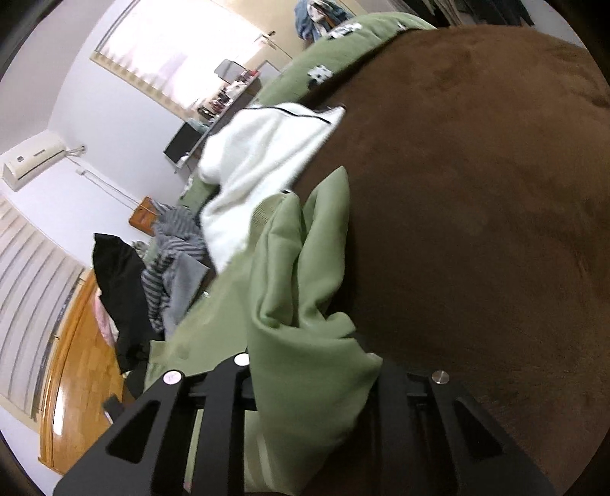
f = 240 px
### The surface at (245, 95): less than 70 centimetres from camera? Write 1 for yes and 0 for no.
0

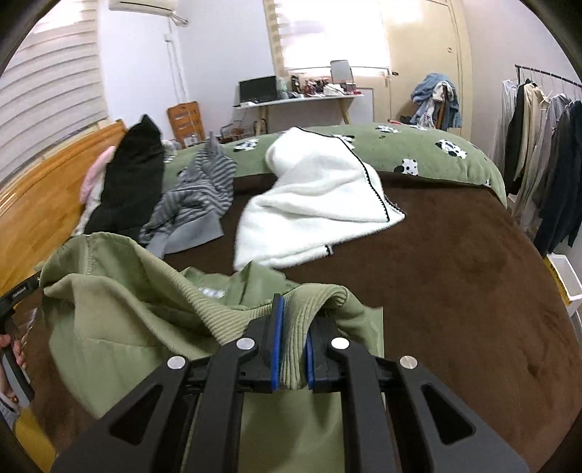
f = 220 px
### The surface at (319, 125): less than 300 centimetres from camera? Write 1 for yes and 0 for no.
1

